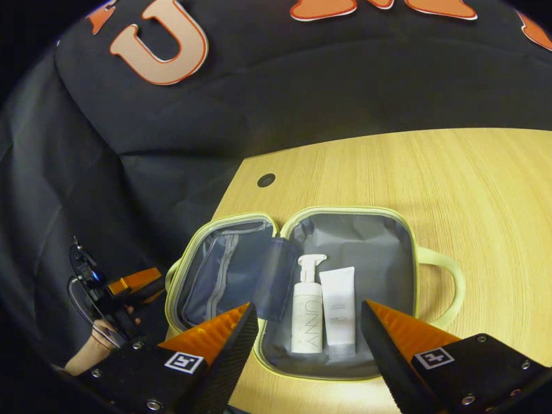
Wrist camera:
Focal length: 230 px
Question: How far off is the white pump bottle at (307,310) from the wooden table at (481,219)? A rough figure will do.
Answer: 37 cm.

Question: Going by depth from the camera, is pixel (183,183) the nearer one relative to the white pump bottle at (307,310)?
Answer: No.

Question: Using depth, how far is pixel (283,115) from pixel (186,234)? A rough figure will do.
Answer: 72 cm.

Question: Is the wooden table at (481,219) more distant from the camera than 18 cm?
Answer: Yes.

